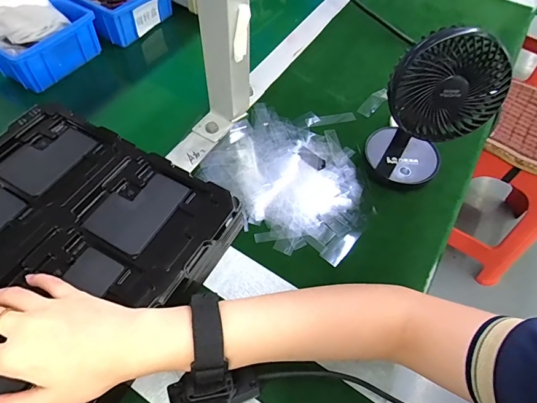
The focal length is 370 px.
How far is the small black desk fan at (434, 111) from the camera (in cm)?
39.1
